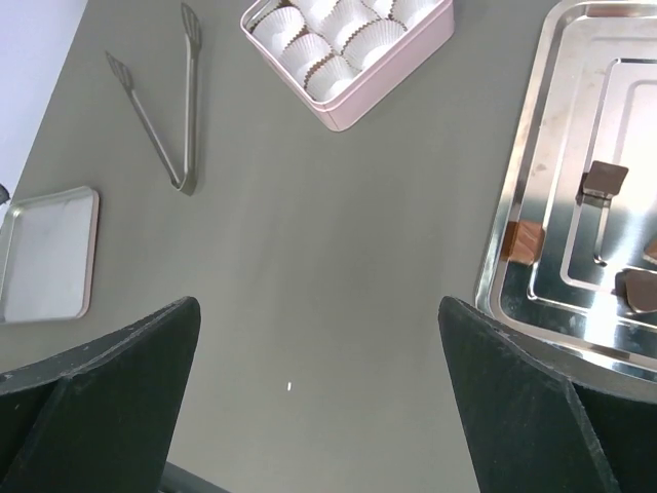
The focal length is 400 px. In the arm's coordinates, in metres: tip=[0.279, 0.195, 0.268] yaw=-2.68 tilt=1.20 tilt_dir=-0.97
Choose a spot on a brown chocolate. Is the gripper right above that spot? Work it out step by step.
Brown chocolate: pixel (603, 182)
Where the gripper would land: (412, 346)
Error right in the image ≈ 0.173 m
Error up in the image ≈ 0.132 m
Image right, in the arm's axes = (cos(yaw), sin(yaw)) = (cos(-2.68), sin(-2.68)) = (-0.895, -0.445)
Image up, in the arm's axes = (-sin(yaw), cos(yaw)) = (0.445, -0.895)
Move = error right × image right + error up × image up = 0.173 × (-0.895, -0.445) + 0.132 × (0.445, -0.895) = (-0.096, -0.195) m
New position = tip + move = (0.279, 0.195) + (-0.096, -0.195) = (0.183, 0.000) m
Distance to move = √((-0.096)² + (-0.195)²) = 0.217 m
Lined up (within 0.02 m)? 0.217 ≥ 0.02, so no
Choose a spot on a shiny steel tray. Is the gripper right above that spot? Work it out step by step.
Shiny steel tray: pixel (589, 110)
Where the gripper would land: (412, 346)
Error right in the image ≈ 0.179 m
Error up in the image ≈ 0.210 m
Image right, in the arm's axes = (cos(yaw), sin(yaw)) = (cos(-2.68), sin(-2.68)) = (-0.895, -0.445)
Image up, in the arm's axes = (-sin(yaw), cos(yaw)) = (0.445, -0.895)
Move = error right × image right + error up × image up = 0.179 × (-0.895, -0.445) + 0.210 × (0.445, -0.895) = (-0.067, -0.268) m
New position = tip + move = (0.279, 0.195) + (-0.067, -0.268) = (0.212, -0.073) m
Distance to move = √((-0.067)² + (-0.268)²) = 0.276 m
Lined up (within 0.02 m)? 0.276 ≥ 0.02, so no
